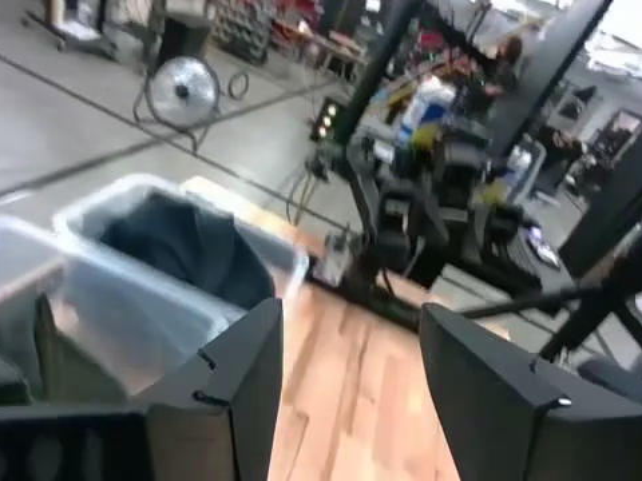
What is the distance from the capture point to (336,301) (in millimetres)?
775

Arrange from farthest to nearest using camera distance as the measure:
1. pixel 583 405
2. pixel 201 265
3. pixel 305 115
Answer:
pixel 305 115
pixel 201 265
pixel 583 405

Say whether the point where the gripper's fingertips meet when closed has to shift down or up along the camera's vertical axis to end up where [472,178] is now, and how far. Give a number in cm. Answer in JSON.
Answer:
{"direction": "up", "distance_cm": 10.1}

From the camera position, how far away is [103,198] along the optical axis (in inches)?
19.22

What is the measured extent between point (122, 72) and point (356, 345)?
4.09 metres

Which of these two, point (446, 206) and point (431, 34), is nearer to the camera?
point (446, 206)

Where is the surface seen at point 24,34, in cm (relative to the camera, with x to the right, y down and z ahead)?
(-256.0, -178.6, 370.0)

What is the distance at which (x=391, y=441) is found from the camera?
56.0 cm

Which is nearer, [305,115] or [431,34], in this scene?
[431,34]

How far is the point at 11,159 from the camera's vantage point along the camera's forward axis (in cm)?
218.8

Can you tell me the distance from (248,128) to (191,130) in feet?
2.08

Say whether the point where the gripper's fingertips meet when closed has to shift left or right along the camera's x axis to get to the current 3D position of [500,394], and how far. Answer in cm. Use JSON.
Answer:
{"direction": "right", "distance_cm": 2.0}

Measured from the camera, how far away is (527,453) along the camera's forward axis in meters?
0.06

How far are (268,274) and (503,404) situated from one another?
488 mm

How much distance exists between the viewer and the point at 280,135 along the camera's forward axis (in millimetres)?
4139

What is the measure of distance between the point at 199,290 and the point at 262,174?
9.142 feet

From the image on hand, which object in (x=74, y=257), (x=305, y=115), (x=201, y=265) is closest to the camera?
(x=74, y=257)

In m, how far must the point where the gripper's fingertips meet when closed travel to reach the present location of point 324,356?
0.56

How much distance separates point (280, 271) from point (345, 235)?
0.40m

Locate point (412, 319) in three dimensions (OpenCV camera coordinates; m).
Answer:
(0.169, 0.147, 0.798)

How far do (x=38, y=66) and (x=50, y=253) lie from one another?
3.70 metres

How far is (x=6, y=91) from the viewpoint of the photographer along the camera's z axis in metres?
2.74

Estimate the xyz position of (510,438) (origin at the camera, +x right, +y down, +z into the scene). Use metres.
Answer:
(0.030, 0.031, 0.067)

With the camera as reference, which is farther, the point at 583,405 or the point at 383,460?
the point at 383,460

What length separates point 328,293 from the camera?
2.577 ft

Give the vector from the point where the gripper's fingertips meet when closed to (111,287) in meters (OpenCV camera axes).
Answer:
(-0.206, 0.025, 0.295)

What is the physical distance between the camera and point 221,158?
3179mm
